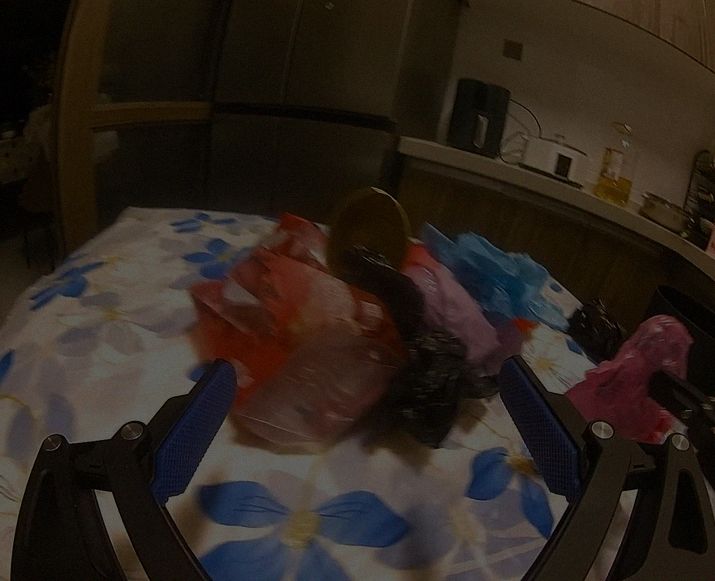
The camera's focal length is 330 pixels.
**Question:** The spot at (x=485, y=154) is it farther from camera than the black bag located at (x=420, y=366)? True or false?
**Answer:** true

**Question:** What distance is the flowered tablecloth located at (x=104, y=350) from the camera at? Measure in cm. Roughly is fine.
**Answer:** approximately 19 cm

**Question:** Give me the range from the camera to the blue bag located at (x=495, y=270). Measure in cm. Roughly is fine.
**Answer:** approximately 24 cm

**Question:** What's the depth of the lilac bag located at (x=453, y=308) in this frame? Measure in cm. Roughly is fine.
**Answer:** approximately 23 cm

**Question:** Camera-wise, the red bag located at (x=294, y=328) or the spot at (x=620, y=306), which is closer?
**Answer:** the red bag located at (x=294, y=328)

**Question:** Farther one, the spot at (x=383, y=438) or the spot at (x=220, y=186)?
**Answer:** the spot at (x=220, y=186)

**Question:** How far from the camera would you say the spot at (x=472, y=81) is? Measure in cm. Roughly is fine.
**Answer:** approximately 101 cm

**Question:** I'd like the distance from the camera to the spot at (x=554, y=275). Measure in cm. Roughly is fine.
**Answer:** approximately 89 cm

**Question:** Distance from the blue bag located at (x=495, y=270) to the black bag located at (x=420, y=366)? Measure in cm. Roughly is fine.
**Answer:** approximately 11 cm

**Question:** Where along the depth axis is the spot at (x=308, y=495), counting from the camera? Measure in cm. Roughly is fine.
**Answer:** approximately 15 cm

